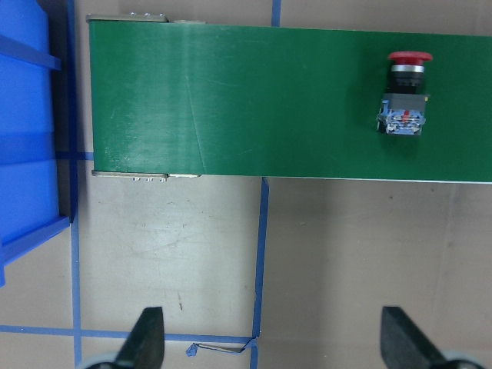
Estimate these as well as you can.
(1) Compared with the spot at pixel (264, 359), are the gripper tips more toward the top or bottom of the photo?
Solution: top
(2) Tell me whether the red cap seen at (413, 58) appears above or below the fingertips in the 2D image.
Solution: above
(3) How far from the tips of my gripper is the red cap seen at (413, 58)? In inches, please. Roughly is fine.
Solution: 12
